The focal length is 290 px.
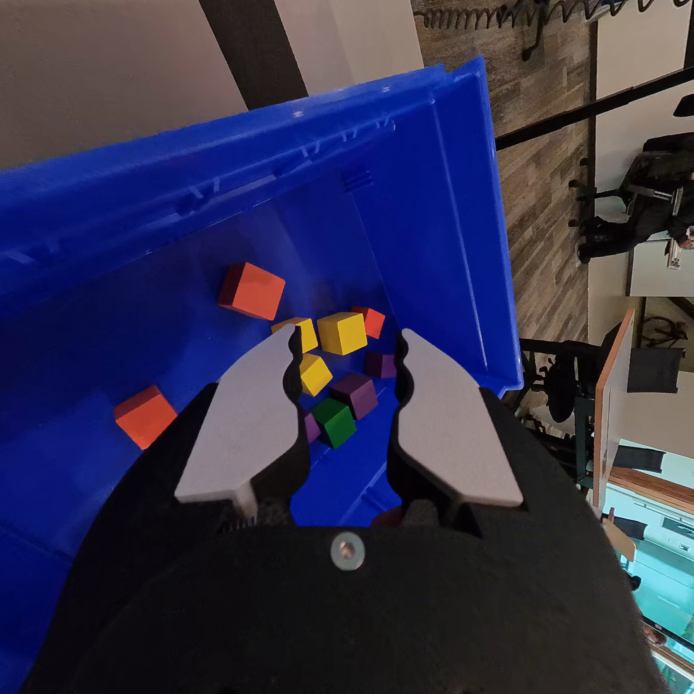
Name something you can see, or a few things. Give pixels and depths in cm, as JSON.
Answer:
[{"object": "big blue plastic source box", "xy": [432, 226], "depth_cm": 20.0}, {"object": "biggest-looking orange cube", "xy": [252, 291], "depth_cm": 15.7}, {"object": "single dark green cube", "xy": [335, 423], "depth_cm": 20.9}]

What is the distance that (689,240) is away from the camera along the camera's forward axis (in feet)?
9.070

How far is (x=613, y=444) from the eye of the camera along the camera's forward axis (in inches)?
83.62

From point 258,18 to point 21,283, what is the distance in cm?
19.0

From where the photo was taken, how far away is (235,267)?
16.3 cm

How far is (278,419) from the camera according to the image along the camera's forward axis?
80 mm

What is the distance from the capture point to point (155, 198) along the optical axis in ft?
0.273

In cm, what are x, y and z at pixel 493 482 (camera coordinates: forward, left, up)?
(6.5, -3.3, -3.0)

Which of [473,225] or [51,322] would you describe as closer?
[51,322]

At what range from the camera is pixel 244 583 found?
46mm

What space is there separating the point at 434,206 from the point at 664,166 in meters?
3.819

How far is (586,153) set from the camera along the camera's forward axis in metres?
3.151

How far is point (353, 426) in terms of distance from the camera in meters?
0.222

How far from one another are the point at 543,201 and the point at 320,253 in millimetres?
3175

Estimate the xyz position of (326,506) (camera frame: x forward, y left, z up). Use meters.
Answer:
(0.202, 0.014, -0.110)

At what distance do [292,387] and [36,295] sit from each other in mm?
106

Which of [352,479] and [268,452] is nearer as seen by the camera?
[268,452]

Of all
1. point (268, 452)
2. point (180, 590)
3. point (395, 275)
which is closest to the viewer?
point (180, 590)
